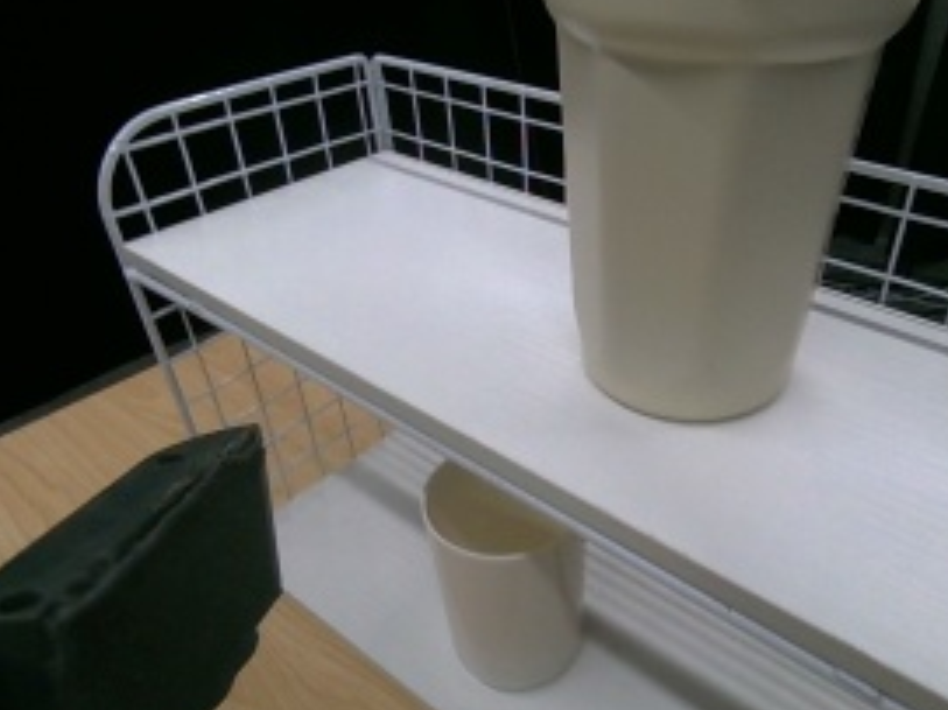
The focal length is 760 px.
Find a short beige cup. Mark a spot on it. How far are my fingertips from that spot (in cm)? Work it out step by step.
Where the fingertips would meet: at (625, 435), depth: about 11.2 cm
Short beige cup: at (522, 655), depth: about 34.1 cm
Ahead = object depth - fingertip depth = 34.1 - 11.2 = 22.9 cm
Right of the fingertips: about -2.8 cm
Down from the fingertips: about 11.2 cm
Total distance = sqrt(ahead^2 + right^2 + down^2) = sqrt(22.9^2 + (-2.8)^2 + 11.2^2) = 25.6 cm
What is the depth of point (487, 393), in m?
0.25
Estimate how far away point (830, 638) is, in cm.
17.0
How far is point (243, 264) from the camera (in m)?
0.32
